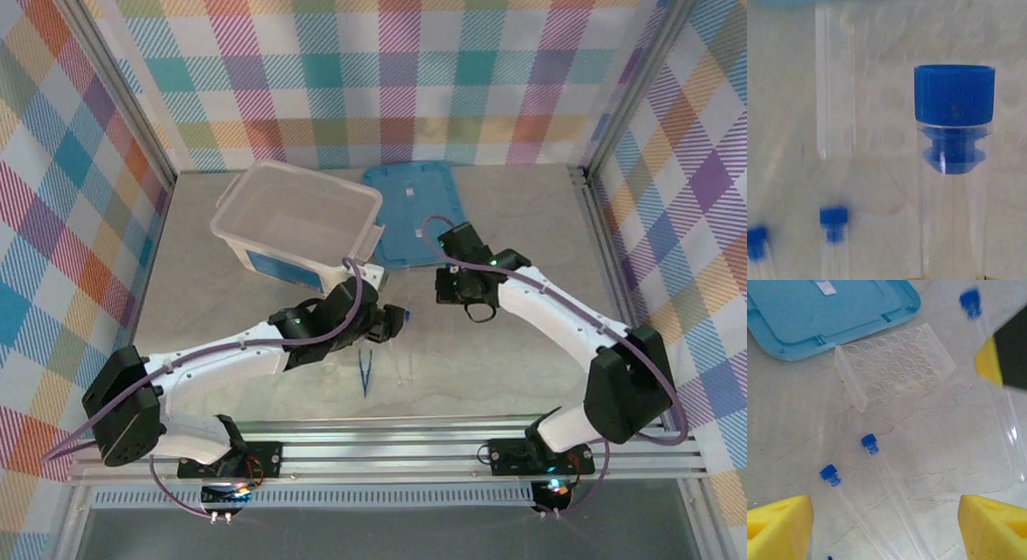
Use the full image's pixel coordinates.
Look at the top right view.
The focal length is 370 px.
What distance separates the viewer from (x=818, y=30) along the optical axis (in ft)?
0.764

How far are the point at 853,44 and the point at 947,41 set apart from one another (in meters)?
0.056

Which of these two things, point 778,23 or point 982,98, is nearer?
point 982,98

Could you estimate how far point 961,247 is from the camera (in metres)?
0.076

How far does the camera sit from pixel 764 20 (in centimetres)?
24.4

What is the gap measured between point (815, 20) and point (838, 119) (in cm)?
6.1

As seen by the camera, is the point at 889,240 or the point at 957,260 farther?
the point at 889,240

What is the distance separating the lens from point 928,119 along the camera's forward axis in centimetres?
7.1

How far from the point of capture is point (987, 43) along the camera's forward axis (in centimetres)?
20.0

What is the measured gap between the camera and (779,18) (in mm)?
241

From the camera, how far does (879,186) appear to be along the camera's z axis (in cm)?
21.7

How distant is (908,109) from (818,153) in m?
0.061

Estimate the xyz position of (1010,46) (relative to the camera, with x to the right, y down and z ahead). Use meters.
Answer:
(0.067, -0.051, 0.196)

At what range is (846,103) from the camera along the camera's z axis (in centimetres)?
22.5

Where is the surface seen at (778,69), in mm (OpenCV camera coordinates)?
(-65, -43, 240)

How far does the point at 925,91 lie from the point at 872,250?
0.540 ft

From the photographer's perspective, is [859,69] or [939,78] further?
[859,69]
